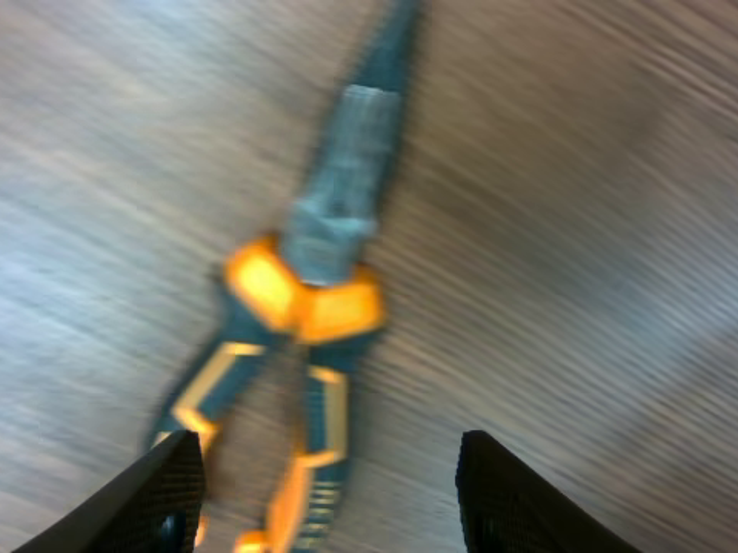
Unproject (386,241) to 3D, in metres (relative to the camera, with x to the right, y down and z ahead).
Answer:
(0.004, -0.009, 0.132)

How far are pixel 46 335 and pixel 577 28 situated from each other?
159 millimetres

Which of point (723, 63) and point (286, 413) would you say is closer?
point (723, 63)

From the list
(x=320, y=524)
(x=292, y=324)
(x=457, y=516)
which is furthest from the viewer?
(x=457, y=516)

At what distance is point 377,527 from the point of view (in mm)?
166

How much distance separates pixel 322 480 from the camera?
13.1cm

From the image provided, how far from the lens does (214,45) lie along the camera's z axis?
0.113m

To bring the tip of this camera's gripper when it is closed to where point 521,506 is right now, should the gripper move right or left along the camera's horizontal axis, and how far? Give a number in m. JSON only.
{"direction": "right", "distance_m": 0.027}

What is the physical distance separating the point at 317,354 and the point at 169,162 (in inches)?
2.37

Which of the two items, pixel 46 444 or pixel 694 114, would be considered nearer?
pixel 694 114

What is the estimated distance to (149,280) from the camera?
0.132 meters

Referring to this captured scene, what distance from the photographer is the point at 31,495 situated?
15.5cm

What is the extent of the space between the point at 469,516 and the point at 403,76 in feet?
0.310

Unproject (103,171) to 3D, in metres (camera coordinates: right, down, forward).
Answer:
(-0.067, -0.027, 0.121)

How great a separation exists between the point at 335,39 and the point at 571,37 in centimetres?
5.4

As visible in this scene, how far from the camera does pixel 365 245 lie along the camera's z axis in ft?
0.431

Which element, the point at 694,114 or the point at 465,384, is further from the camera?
the point at 465,384

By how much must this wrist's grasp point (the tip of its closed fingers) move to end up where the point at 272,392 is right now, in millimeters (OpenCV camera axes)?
(-21, 0, 50)

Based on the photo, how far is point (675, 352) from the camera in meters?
0.148

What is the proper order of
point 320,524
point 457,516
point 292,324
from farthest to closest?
1. point 457,516
2. point 320,524
3. point 292,324

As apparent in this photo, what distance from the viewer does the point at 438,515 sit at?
16.5cm

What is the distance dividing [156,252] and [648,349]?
0.459 feet

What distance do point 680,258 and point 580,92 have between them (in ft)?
0.175

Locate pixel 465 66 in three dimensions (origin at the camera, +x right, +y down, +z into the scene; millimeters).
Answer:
(22, -49, 118)

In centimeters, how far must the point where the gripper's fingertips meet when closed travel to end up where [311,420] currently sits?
3.3

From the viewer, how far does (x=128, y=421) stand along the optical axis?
0.147 metres

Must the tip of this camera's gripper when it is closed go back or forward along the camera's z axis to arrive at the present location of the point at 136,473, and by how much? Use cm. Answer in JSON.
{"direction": "back", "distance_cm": 2.3}
